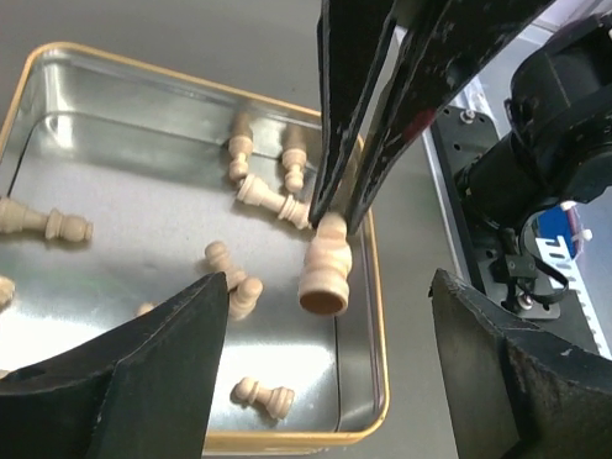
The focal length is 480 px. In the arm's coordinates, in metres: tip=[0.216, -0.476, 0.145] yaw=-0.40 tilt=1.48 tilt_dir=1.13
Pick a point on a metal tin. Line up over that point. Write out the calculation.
Metal tin: pixel (114, 141)
Spot straight below the gripper: (321, 292)
Error right in the picture ≈ -0.091 m
Error up in the picture ≈ 0.131 m
Picture right, in the arm's axes = (cos(yaw), sin(yaw)) = (cos(-0.40), sin(-0.40)) = (0.921, -0.389)
Picture up, in the arm's axes = (-sin(yaw), cos(yaw)) = (0.389, 0.921)
Move = error right * picture right + error up * picture up = -0.091 * (0.921, -0.389) + 0.131 * (0.389, 0.921) = (-0.033, 0.156) m
Goal = tip + move = (0.216, -0.476) + (-0.033, 0.156) = (0.183, -0.320) m
Length of the move = sqrt((-0.033)^2 + 0.156^2) = 0.159 m
Lined up already (within 0.02 m)? 0.159 >= 0.02, so no
